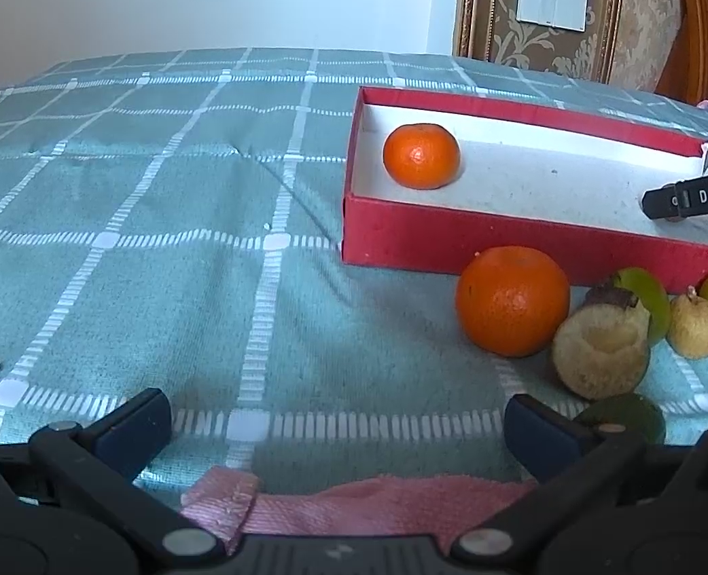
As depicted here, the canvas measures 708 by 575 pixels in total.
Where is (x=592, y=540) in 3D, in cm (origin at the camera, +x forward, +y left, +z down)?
(5.8, -3.3, 3.5)

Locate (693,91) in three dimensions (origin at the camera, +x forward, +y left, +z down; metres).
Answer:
(0.932, -0.806, -0.454)

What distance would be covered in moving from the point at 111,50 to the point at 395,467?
0.856 m

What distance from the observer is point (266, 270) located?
0.219 metres

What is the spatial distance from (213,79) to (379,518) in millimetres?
477

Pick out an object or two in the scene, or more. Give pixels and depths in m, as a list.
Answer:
- checked green bedspread (79, 224): 0.241 m
- small tan fruit (696, 325): 0.177 m
- cut brown fruit (600, 351): 0.151 m

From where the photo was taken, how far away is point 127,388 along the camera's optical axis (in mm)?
159

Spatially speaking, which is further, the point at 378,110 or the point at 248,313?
the point at 378,110

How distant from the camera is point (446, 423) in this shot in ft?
0.515

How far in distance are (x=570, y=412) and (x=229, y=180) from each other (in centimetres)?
22.2

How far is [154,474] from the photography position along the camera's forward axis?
13.4 cm

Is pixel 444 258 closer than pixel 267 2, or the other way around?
pixel 444 258

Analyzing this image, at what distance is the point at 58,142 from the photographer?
0.325m

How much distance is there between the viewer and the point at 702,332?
0.176 meters

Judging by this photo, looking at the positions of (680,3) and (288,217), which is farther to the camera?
(680,3)

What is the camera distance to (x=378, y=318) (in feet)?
0.650

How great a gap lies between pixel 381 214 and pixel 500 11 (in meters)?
0.798

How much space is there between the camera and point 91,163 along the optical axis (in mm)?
299
